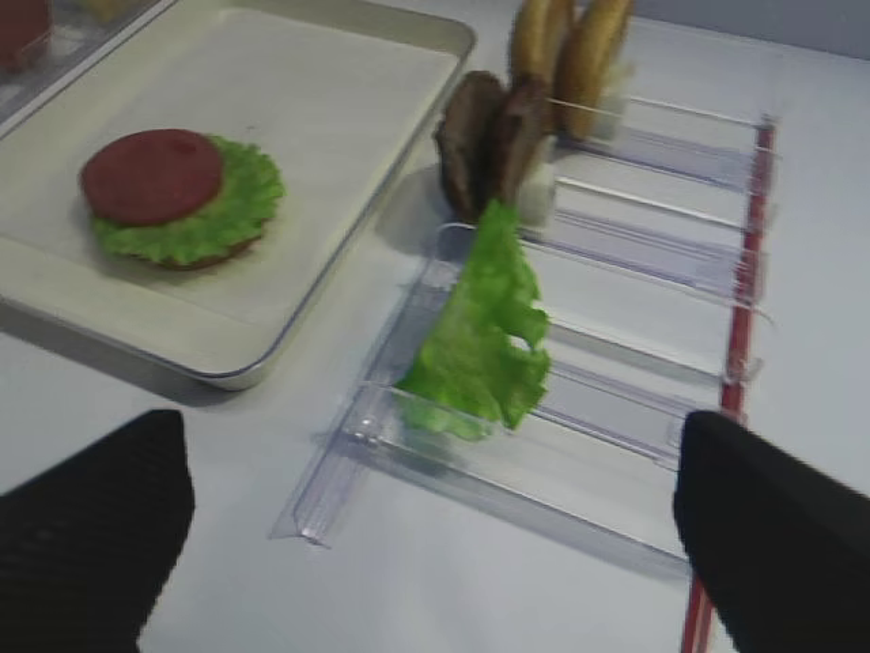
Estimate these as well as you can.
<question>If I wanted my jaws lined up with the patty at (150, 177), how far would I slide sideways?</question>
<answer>left by 17.3 centimetres</answer>
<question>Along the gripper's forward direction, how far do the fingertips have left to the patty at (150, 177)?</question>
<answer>30.4 centimetres</answer>
